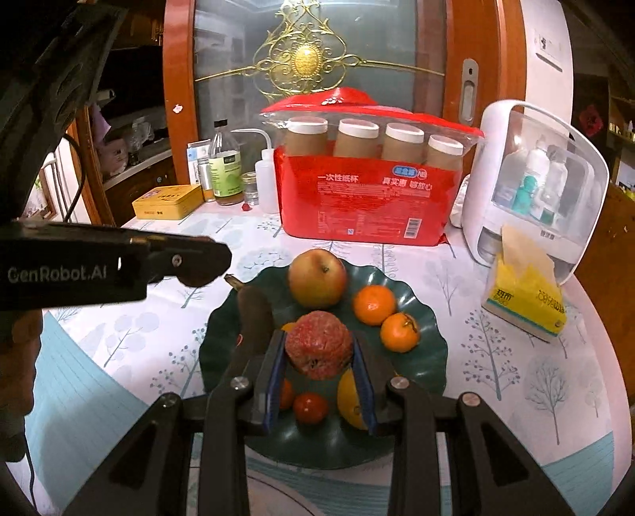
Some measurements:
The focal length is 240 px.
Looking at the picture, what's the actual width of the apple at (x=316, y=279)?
Roughly 6.4 cm
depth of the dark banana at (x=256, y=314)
Roughly 23.4 cm
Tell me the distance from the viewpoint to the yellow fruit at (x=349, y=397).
Roughly 16.1 cm
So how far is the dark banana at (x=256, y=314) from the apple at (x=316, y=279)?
Roughly 7.0 cm
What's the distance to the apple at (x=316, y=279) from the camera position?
Roughly 24.5 cm
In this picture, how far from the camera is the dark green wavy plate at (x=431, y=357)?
Roughly 20.9 cm
